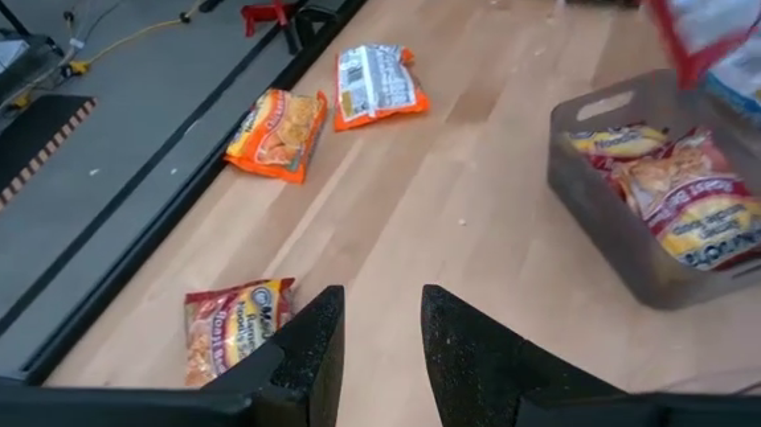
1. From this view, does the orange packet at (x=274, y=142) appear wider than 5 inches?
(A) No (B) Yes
A
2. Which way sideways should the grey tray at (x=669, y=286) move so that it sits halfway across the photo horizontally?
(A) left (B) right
A
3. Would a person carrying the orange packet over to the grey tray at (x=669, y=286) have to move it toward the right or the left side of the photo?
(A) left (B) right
B
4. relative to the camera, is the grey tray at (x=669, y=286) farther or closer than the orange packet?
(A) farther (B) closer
B
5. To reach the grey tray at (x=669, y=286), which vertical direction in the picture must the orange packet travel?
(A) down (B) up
A
